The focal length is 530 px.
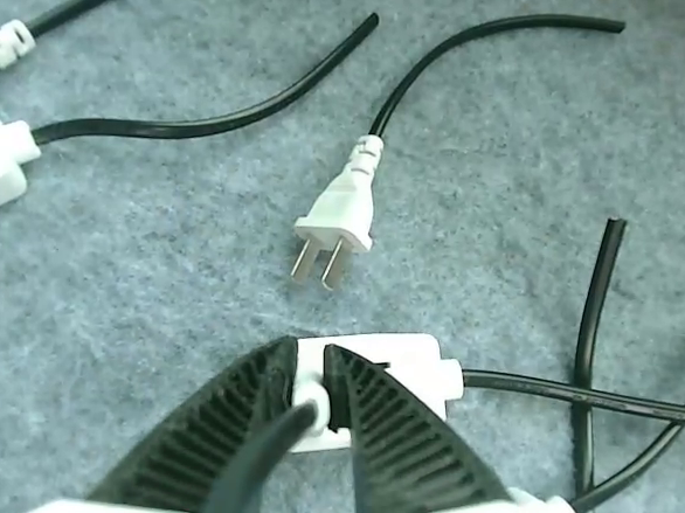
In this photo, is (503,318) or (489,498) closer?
(489,498)

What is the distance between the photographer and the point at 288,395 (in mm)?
115

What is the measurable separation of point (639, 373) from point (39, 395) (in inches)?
7.28

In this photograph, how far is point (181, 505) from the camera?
78 mm

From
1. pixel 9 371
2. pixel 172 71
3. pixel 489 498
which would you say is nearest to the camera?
pixel 489 498

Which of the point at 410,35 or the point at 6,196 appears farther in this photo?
the point at 410,35

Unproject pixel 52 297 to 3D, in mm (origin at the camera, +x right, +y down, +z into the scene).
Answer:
(-85, 12, 155)

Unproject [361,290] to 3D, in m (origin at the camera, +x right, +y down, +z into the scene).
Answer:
(0.006, 0.011, 0.167)

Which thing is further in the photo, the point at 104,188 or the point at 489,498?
the point at 104,188

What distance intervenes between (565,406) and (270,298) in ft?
0.326

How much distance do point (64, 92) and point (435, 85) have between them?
0.122 m

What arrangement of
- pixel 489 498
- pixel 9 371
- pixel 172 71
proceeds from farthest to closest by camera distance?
1. pixel 172 71
2. pixel 9 371
3. pixel 489 498

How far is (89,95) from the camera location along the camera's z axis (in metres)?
0.169

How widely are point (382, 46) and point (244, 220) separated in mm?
79

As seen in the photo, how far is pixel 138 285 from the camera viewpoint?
159 mm

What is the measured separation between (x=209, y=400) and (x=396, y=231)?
0.299ft

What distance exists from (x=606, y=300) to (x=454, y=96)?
8.7cm

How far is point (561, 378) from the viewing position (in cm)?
17.0

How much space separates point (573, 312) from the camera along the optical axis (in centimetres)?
17.5

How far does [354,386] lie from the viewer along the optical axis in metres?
0.112

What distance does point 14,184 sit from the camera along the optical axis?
15.4 cm

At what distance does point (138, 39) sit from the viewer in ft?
0.574

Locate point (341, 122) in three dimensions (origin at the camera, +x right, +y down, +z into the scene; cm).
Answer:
(0.0, -4.5, 17.8)
